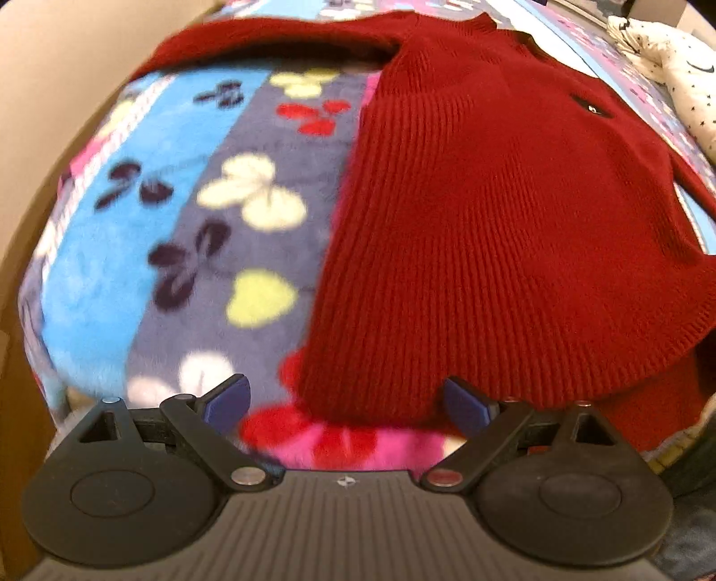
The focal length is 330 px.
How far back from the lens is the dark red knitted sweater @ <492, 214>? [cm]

20.0

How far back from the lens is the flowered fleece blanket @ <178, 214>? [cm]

19.3

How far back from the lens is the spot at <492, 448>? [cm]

7.0

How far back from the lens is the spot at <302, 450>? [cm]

15.7

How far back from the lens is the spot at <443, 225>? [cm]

18.8

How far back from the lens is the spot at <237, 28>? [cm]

24.9

